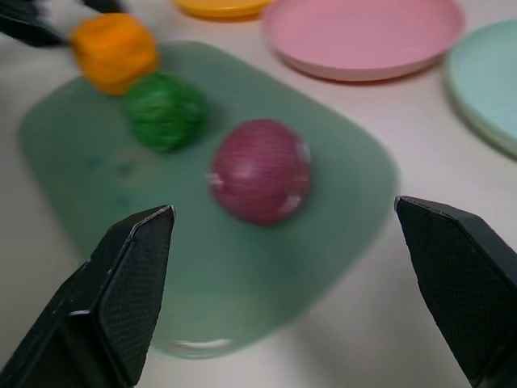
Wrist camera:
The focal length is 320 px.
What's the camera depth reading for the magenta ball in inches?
About 6.7 in.

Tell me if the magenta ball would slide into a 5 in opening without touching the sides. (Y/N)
Y.

